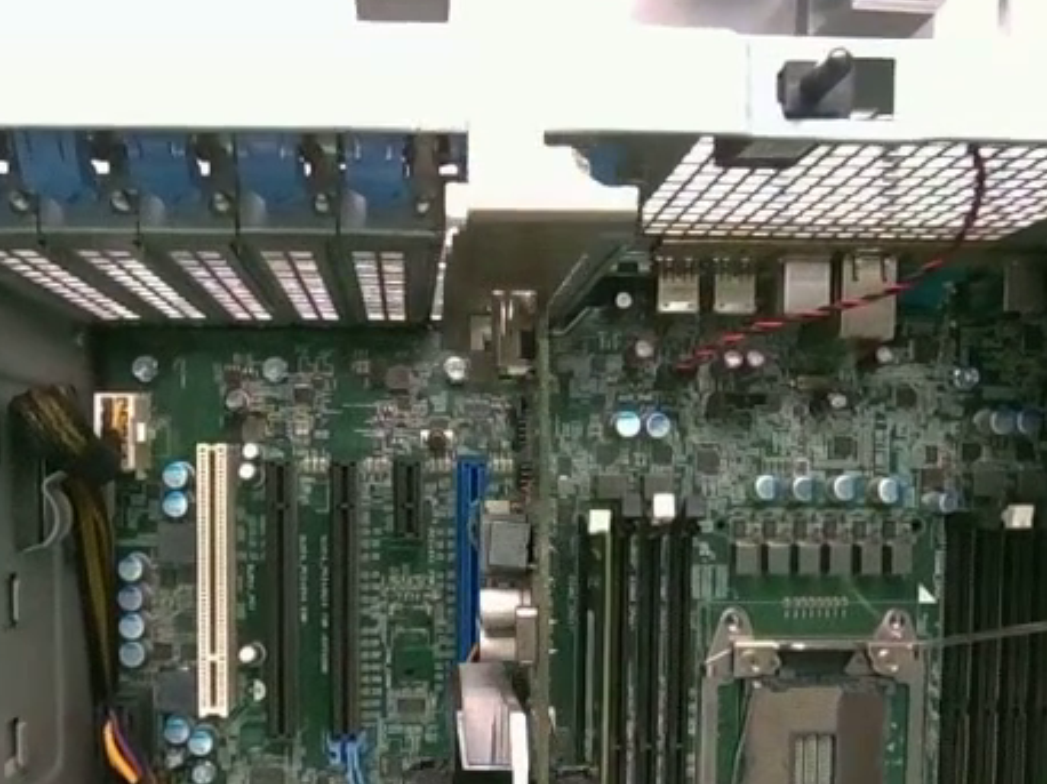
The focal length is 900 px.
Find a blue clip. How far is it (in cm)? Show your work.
Pixel: (56, 161)
Edge pixels: (19, 171), (92, 165)
Size in the image = sqrt((92 - 19)**2 + (171 - 165)**2) = 73 px
Actual size ~ 1.4 cm
Depth = focal length * actual size / size in the image = 900 * 1.4 / 73 = 17.3 cm
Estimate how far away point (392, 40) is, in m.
0.141
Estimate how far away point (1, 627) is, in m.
0.228
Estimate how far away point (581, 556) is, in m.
0.294
